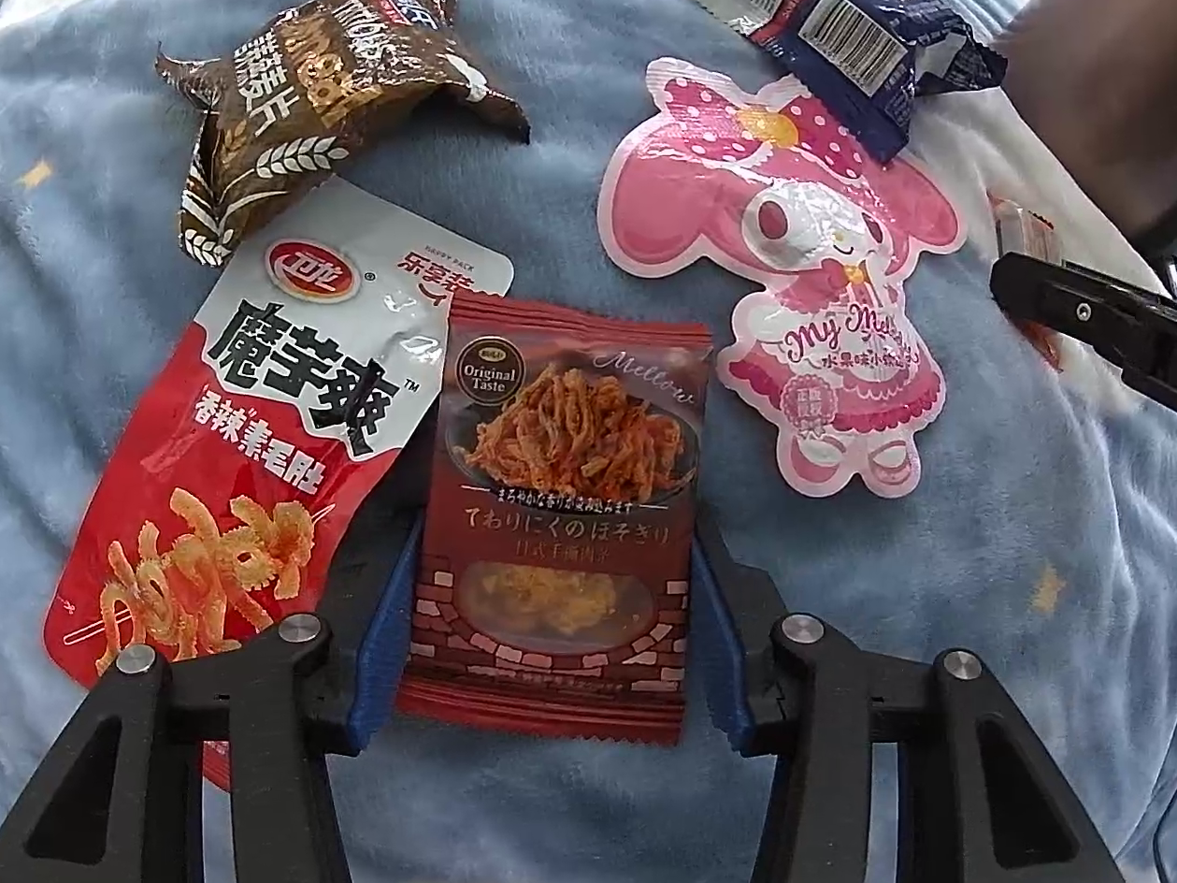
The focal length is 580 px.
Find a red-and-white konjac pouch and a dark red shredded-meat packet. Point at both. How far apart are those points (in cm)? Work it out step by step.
Red-and-white konjac pouch: pixel (264, 451), depth ≈ 10.5 cm
Dark red shredded-meat packet: pixel (558, 488), depth ≈ 10.4 cm
Difference in the image plane ≈ 5.9 cm
Depth difference = 10.5 - 10.4 = 0.1 cm
Straight-line distance = √(difference in the image plane² + depth difference²) = √(5.9² + 0.1²) = 5.9 cm
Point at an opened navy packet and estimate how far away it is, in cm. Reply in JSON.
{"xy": [853, 30], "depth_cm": 12.9}
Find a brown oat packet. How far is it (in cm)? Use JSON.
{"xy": [320, 95], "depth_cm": 10.8}
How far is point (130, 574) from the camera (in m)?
0.094
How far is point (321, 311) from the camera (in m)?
0.117
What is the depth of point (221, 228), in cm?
10.9
